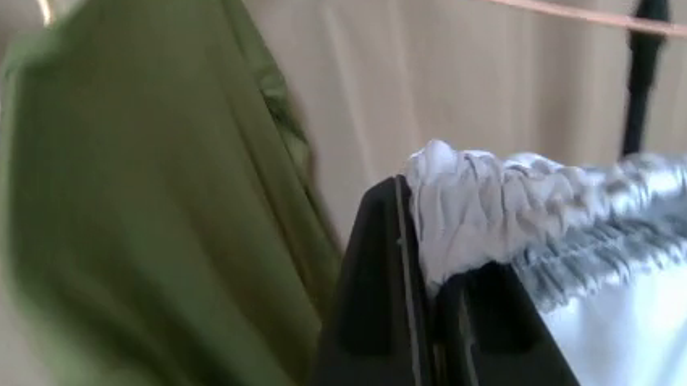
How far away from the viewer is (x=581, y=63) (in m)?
0.763

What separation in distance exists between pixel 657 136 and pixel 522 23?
41.0cm

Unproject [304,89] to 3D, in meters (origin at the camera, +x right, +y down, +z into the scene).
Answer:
(-0.046, -0.129, 0.665)

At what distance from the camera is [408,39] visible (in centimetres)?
68.6

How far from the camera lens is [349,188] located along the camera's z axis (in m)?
0.764

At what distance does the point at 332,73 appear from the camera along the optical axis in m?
0.656

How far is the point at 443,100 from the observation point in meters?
0.742

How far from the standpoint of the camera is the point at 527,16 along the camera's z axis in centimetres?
69.6

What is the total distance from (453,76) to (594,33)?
22.3cm

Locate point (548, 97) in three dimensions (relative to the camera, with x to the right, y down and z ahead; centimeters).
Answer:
(31.6, -14.6, 78.5)

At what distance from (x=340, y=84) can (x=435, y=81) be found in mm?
145

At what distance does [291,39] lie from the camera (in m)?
0.626

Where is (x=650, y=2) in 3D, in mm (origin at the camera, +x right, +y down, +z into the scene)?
(271, -168, 447)

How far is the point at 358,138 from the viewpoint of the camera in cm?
71.4

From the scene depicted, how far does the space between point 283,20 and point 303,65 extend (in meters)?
0.058

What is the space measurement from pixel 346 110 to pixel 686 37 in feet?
1.882

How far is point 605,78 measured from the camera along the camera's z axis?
794 millimetres
